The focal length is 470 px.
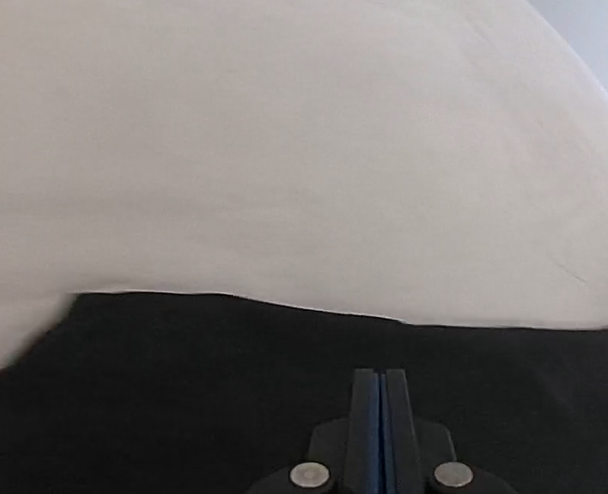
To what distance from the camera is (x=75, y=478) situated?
0.368ft

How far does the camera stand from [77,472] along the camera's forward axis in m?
0.113

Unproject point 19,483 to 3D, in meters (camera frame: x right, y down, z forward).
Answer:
(-0.084, 0.066, 0.104)

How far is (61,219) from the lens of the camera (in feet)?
0.540

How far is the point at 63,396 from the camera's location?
0.126 metres

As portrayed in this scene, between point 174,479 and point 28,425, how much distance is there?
0.155 ft

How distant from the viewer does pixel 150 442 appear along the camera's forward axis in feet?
0.414

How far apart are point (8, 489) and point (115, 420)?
0.042 metres

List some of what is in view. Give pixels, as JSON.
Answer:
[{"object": "black pants", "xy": [298, 380]}, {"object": "white bedsheet", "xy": [107, 38]}]

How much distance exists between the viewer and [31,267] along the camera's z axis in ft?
0.487

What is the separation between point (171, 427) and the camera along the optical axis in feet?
0.431

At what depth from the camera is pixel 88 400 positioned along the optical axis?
12.7 centimetres

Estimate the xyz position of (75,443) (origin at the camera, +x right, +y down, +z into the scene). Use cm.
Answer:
(-6.9, 5.6, 11.8)
